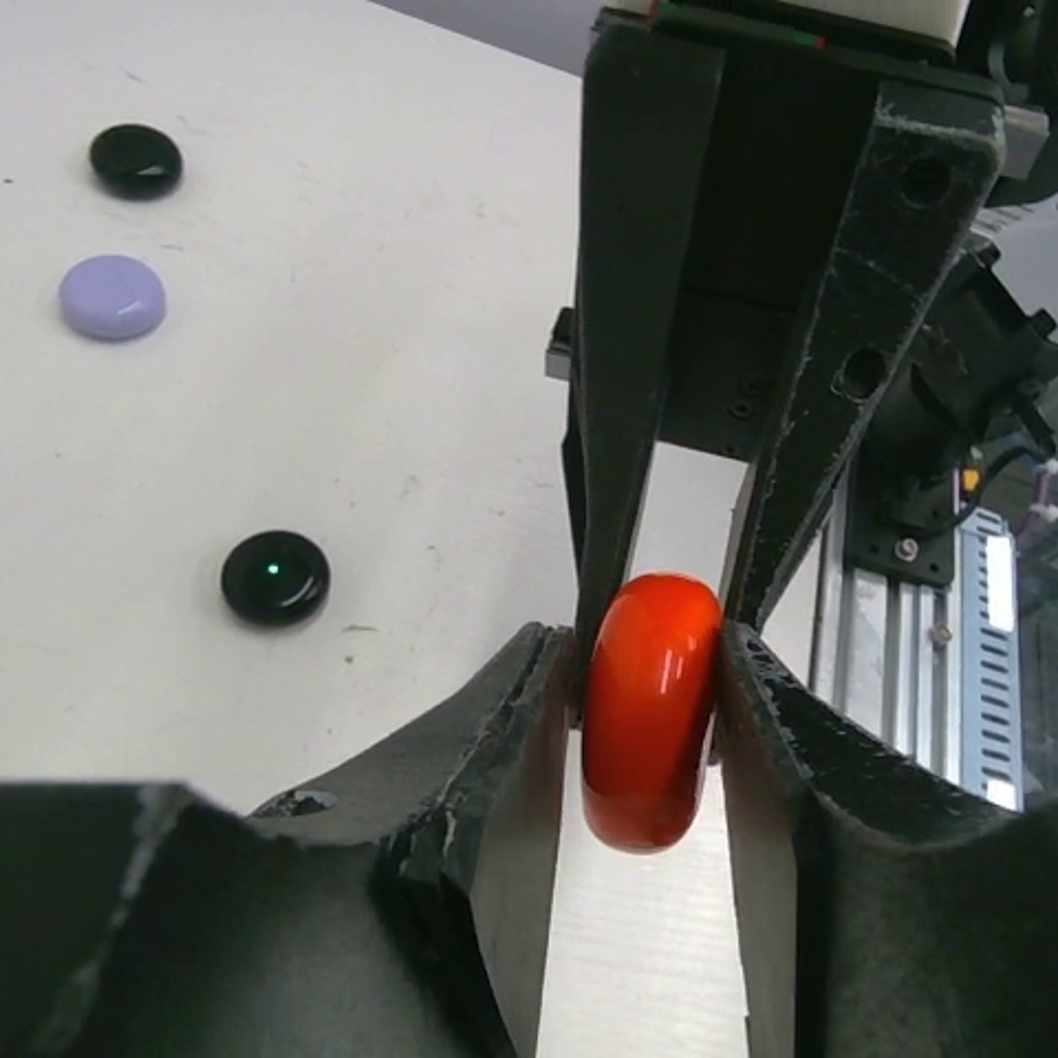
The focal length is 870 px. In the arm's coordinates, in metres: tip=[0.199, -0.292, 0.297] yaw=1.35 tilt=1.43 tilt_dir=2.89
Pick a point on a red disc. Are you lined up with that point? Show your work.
Red disc: pixel (646, 721)
Where the gripper would land if it went straight down: (640, 642)
Error right in the picture ≈ -0.001 m
Error up in the picture ≈ -0.019 m
Picture right, in the arm's axes = (cos(yaw), sin(yaw)) = (cos(1.35), sin(1.35)) = (0.219, 0.976)
Picture up, in the arm's axes = (-sin(yaw), cos(yaw)) = (-0.976, 0.219)
Move = error right · picture right + error up · picture up = -0.001 · (0.219, 0.976) + (-0.019) · (-0.976, 0.219) = (0.018, -0.005) m
Goal = tip + move = (0.199, -0.292) + (0.018, -0.005) = (0.217, -0.297) m
Distance to move = √(0.018² + (-0.005)²) = 0.019 m
Lined up (within 0.02 m)? 0.019 < 0.02, so yes
